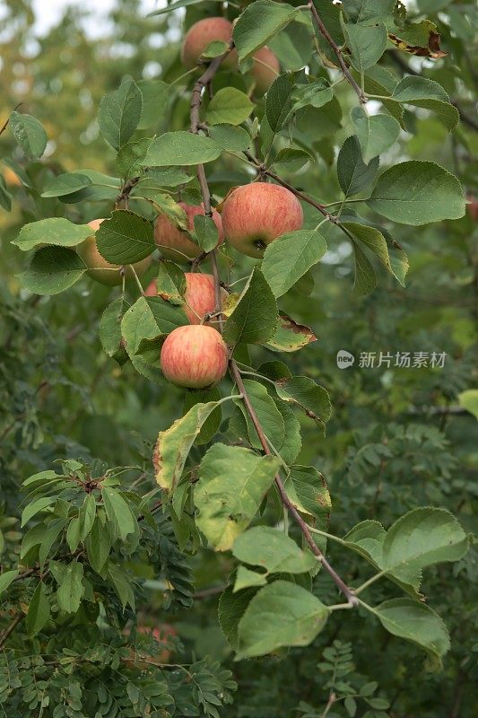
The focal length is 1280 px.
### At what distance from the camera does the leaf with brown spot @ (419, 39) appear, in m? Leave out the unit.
1.273

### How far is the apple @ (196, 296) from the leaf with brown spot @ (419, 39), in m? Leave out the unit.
0.348

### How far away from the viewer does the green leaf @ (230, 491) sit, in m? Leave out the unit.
1.016

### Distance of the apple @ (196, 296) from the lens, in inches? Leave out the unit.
46.9

